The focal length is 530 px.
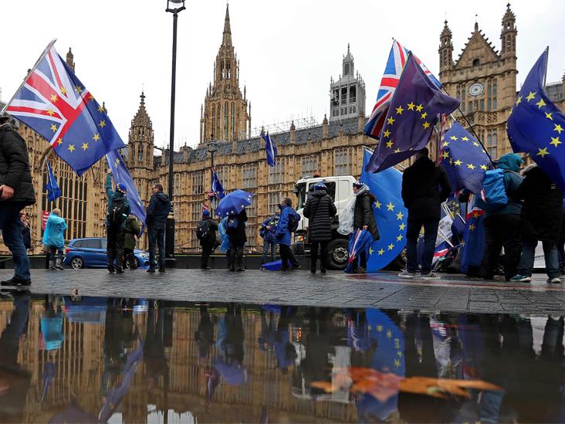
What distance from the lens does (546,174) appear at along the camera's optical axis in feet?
19.7

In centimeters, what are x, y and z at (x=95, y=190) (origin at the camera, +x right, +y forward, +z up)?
(-1750, 4867, 202)

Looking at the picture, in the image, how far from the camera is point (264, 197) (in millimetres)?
46347

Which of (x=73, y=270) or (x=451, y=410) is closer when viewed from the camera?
(x=451, y=410)

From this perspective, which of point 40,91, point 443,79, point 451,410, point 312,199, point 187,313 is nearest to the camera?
point 451,410

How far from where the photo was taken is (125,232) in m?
9.48

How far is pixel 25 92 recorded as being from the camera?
6959 mm

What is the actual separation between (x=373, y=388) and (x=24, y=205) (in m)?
4.51

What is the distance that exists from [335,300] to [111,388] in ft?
8.89

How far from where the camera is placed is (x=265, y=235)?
1359 cm

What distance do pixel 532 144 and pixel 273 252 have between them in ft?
30.7

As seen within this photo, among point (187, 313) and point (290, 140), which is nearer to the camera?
point (187, 313)

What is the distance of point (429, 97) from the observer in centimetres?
644

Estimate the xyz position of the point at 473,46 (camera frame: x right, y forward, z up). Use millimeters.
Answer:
(12789, 35697, 11071)

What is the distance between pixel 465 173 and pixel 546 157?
1.28 meters

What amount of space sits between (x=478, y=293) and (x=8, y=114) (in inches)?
227

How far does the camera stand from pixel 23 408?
1.39m

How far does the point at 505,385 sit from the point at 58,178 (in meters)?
48.4

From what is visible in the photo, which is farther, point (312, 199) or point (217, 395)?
point (312, 199)

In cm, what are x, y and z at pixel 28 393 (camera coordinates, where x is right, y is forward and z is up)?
(-74, 151, -53)

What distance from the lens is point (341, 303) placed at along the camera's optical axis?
396cm

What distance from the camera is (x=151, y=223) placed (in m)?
9.20

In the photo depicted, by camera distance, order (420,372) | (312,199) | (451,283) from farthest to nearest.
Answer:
(312,199)
(451,283)
(420,372)
